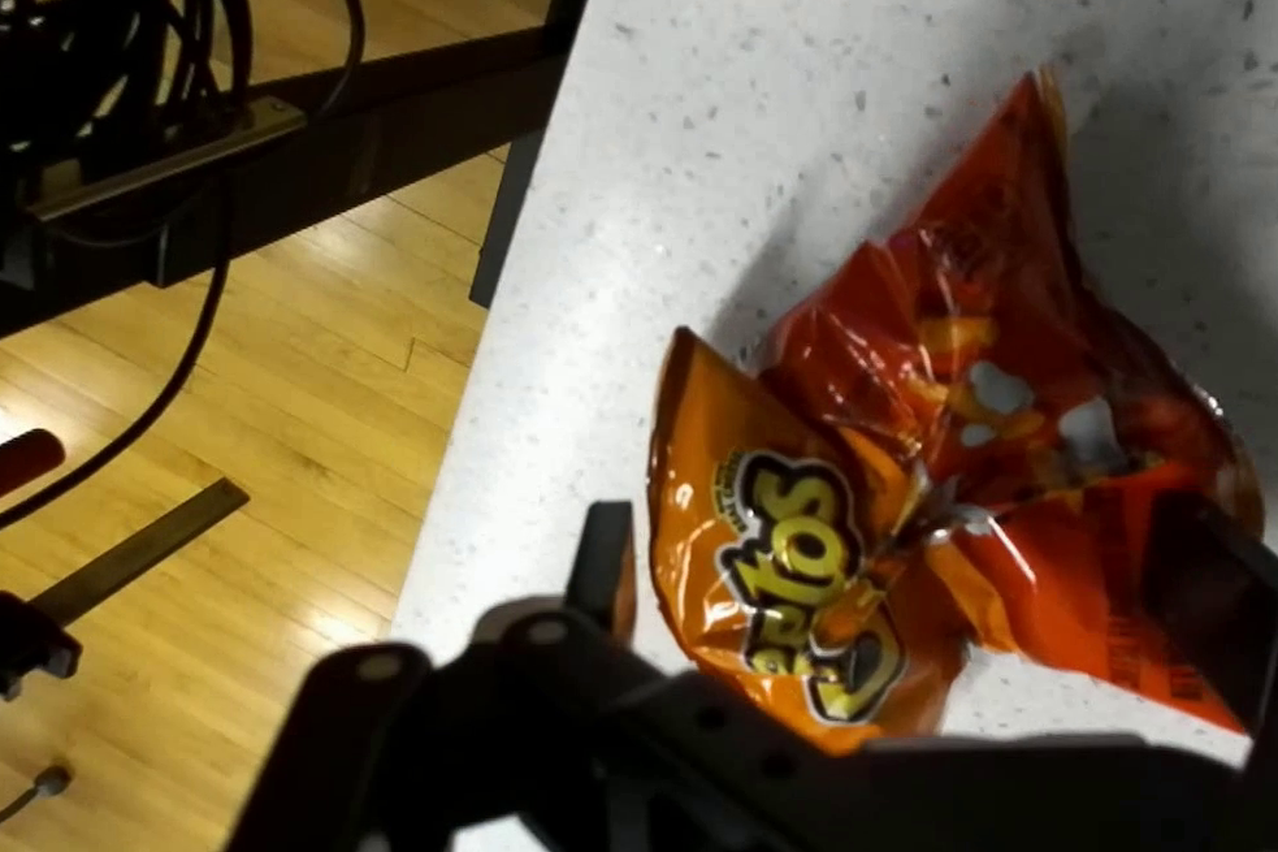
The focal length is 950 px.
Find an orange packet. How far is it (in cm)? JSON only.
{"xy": [936, 455], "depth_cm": 14.8}
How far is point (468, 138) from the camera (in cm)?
79.3
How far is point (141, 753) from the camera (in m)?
1.998
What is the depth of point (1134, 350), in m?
0.148
